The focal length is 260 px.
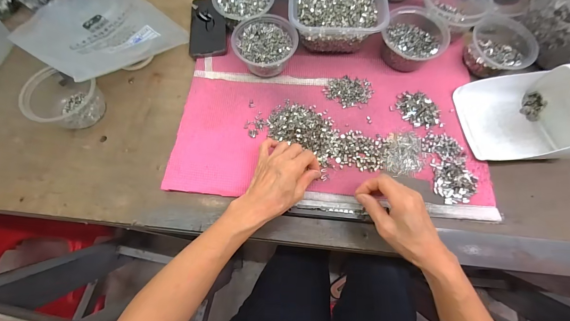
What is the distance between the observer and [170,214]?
1.340 feet

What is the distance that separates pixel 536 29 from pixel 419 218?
442 mm

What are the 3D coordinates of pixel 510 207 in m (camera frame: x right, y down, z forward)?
(0.355, 0.075, 0.401)

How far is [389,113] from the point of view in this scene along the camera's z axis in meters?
0.46

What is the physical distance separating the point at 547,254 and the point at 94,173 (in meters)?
0.71

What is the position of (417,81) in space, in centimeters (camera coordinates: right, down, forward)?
(24.8, -14.8, 47.7)

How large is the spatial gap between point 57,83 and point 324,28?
0.50 meters

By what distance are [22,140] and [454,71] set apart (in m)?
0.80

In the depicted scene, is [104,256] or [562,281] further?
[562,281]

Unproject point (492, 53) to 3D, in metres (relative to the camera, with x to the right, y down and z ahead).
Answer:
(0.401, -0.207, 0.491)

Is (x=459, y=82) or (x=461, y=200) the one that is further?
(x=459, y=82)

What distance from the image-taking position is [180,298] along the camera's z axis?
30.1 centimetres

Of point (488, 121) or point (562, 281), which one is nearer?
point (488, 121)

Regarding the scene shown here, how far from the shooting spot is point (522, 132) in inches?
17.31

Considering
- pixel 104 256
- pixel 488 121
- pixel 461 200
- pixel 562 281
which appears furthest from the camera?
pixel 562 281

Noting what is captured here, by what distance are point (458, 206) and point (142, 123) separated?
54.8 cm

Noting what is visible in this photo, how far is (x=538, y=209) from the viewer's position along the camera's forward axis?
1.318 feet

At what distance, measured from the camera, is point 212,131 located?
17.56 inches

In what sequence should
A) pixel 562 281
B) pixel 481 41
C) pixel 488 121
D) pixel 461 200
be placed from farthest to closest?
pixel 562 281, pixel 481 41, pixel 488 121, pixel 461 200

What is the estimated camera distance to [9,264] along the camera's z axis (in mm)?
985

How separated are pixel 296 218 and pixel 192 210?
6.55 inches

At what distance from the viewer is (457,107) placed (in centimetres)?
45.7

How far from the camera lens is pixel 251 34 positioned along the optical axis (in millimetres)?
461
